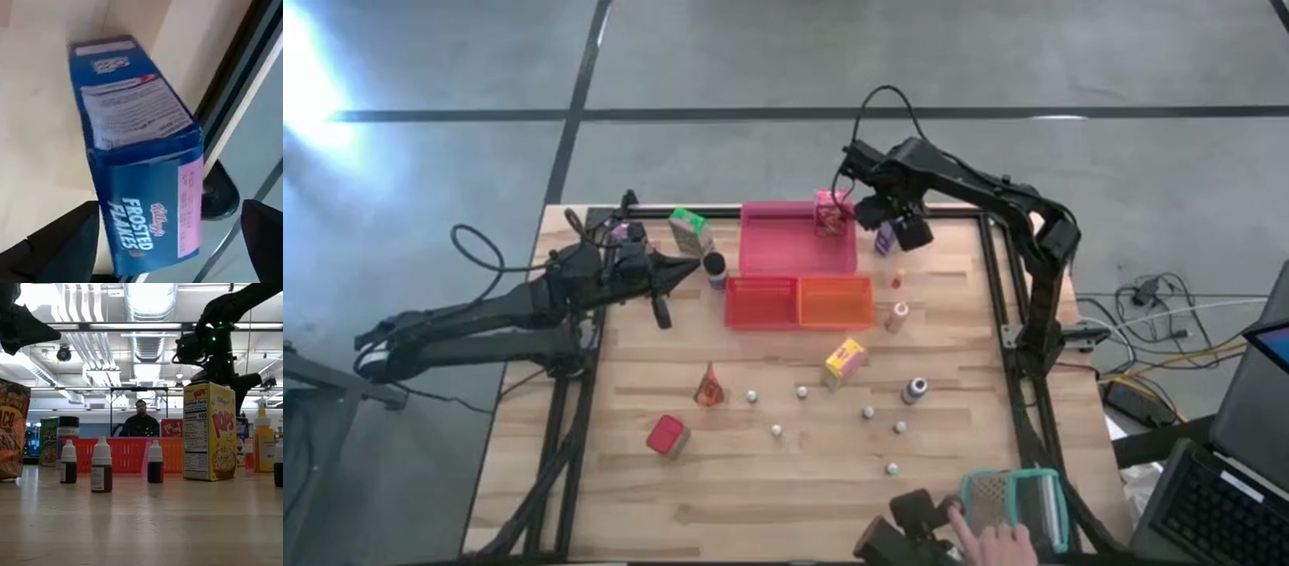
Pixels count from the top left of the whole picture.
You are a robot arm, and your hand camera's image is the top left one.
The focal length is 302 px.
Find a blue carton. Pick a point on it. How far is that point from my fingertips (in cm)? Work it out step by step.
Where the fingertips would meet: pixel (179, 217), depth ≈ 10.9 cm
Blue carton: pixel (142, 176), depth ≈ 10.0 cm
Ahead = object depth − fingertip depth = 10.0 − 10.9 = -0.9 cm
Right of the fingertips ≈ -1.3 cm
Down from the fingertips ≈ -1.5 cm
Straight-line distance = √(ahead² + right² + down²) = √((-0.9)² + (-1.3)² + (-1.5)²) = 2.2 cm
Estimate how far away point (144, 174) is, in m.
0.100
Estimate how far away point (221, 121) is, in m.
0.229
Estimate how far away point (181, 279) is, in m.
1.987
